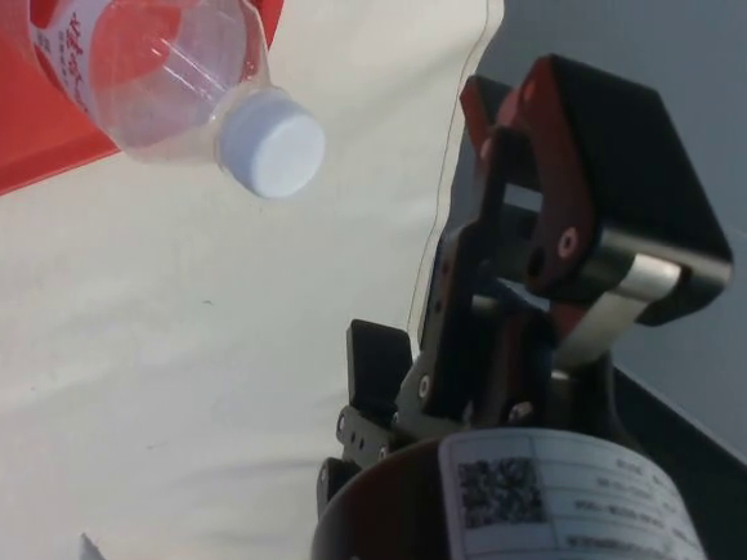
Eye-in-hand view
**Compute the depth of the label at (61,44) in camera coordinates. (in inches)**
10.9

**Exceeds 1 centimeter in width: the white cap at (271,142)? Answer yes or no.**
yes

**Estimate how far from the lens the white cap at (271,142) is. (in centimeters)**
24.1

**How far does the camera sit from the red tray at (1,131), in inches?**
16.9

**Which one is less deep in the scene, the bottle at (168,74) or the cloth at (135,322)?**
bottle

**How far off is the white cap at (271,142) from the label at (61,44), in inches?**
3.7

